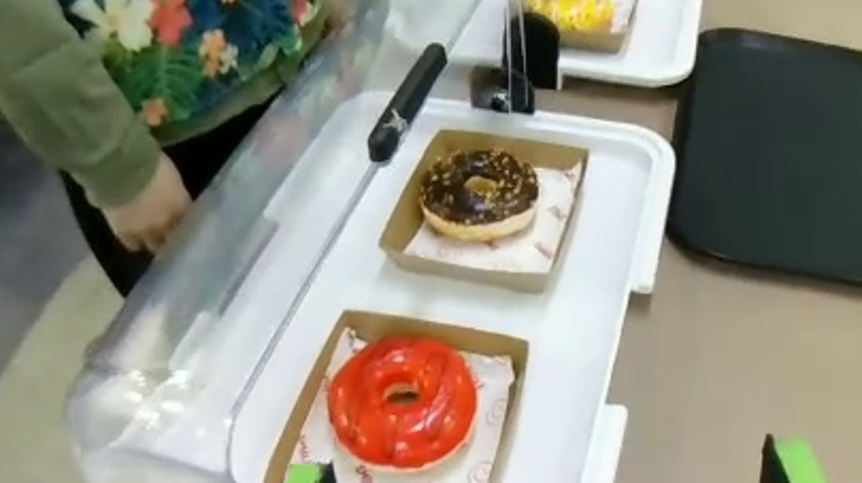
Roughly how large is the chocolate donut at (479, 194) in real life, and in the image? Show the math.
Actual span ~ 9.0 cm
Endpoints: (420, 195), (537, 195)
Span in the image = 537 - 420 = 117 px
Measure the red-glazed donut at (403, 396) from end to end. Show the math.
Actual span ~ 9.0 cm
Endpoints: (328, 403), (475, 403)
Span in the image = 475 - 328 = 147 px
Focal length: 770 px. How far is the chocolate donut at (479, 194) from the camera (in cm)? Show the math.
Depth = focal length * actual span / span in the image = 770 * 9.0 / 117 = 59.2 cm
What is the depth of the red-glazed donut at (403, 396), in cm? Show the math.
Depth = focal length * actual span / span in the image = 770 * 9.0 / 147 = 47.1 cm
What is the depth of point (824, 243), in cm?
58.0
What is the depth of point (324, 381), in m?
0.492
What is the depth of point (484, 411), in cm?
48.2
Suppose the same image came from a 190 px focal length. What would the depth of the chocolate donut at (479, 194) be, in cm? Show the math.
Depth = focal length * actual span / span in the image = 190 * 9.0 / 117 = 14.6 cm
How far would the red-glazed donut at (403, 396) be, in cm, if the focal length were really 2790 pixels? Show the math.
Depth = focal length * actual span / span in the image = 2790 * 9.0 / 147 = 170.8 cm
